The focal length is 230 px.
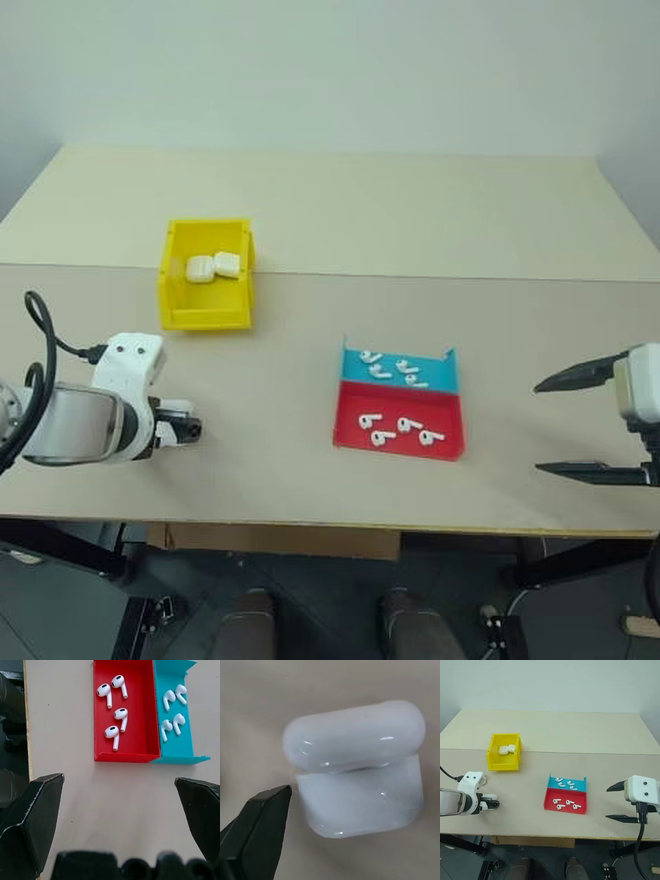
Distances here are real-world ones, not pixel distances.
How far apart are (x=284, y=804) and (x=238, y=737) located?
3.8cm

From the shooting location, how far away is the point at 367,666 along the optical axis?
0.315ft

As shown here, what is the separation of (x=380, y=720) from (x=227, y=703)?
67 millimetres

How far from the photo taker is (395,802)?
8.8 centimetres

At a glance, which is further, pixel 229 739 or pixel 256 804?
pixel 229 739

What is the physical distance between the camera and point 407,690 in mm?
94

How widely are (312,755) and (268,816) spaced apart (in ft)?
0.082

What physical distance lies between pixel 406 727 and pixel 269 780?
0.199 ft

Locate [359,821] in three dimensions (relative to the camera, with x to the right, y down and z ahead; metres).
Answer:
(0.011, 0.020, 0.089)

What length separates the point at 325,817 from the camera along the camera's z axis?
0.296 ft

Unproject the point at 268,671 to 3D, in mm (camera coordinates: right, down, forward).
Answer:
(-26, -42, 101)

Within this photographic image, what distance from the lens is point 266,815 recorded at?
0.073 m

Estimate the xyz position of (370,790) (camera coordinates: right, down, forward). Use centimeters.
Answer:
(1.6, 0.8, 8.8)

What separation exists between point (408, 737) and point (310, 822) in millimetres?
50

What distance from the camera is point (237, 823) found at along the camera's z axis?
0.224ft

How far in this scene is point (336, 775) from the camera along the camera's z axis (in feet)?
0.291

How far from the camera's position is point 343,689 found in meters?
0.096

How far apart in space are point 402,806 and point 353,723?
3.7 cm

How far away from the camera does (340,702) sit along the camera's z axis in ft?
0.313
